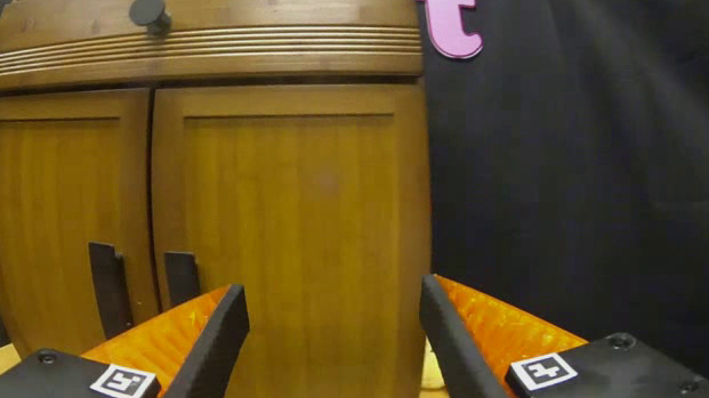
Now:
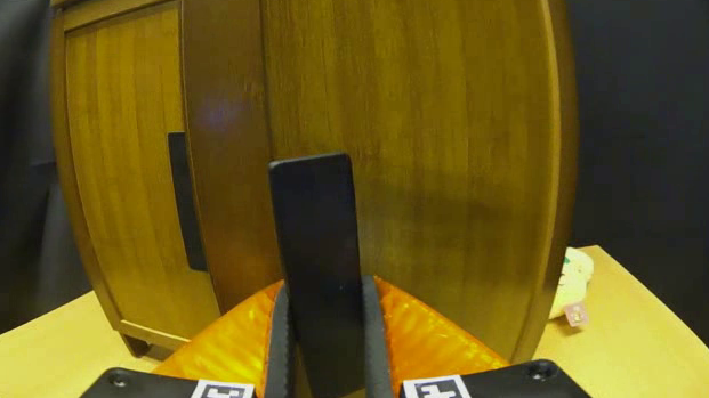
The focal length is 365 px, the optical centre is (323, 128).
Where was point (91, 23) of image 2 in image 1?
[20, 120]
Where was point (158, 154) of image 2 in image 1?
[78, 255]
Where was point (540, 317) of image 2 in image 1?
[406, 394]
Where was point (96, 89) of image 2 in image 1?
[21, 184]
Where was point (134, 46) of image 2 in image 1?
[57, 153]
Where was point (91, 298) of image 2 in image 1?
[10, 351]
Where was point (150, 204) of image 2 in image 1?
[67, 293]
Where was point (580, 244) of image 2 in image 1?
hidden
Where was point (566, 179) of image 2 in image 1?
[415, 294]
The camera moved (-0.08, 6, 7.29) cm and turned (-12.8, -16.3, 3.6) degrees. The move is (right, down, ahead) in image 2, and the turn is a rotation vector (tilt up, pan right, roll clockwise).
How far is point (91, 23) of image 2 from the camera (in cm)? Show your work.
In image 1: (20, 120)
Lens distortion: too large to triangulate
Depth ≈ 33.8 cm
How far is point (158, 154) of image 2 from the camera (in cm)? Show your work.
In image 1: (78, 255)
Lens distortion: too large to triangulate
Depth ≈ 33.1 cm
